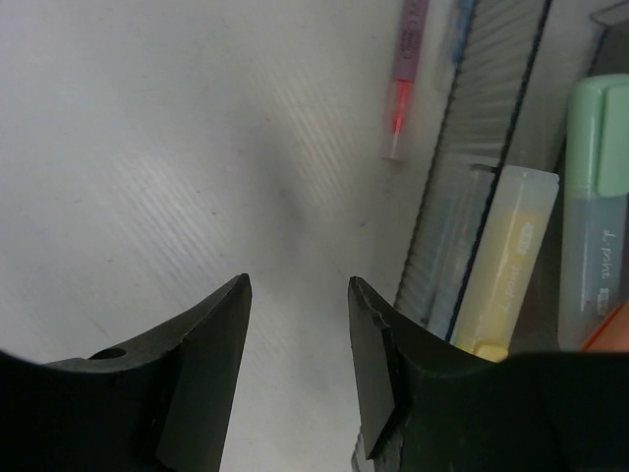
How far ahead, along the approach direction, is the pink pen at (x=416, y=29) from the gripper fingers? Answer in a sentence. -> In the pointing direction, the distance still to close between the jaws and the pink pen at (x=416, y=29) is 12.3 cm.
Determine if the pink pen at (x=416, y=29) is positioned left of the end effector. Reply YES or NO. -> NO
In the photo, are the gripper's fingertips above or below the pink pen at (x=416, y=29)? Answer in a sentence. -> In the photo, the gripper's fingertips are below the pink pen at (x=416, y=29).
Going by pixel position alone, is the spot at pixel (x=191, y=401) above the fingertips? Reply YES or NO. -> NO.
